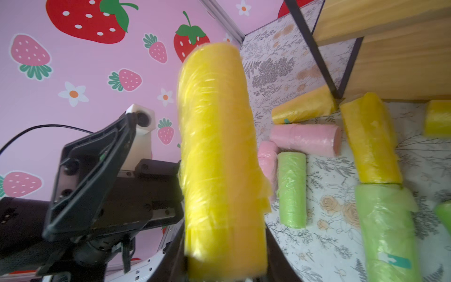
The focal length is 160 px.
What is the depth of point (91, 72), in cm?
46.4
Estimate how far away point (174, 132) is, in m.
0.64
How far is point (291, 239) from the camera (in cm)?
32.4
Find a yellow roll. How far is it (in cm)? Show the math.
Position in the image: (302, 107)
Endpoints: (298, 96), (308, 119)
Size in the image = √((308 − 298)² + (119 − 96)²) = 25 px
Actual size ≈ 5.5 cm
Distance from the camera = focal length × actual size / size in the image = 160 × 5.5 / 25 = 35.2 cm
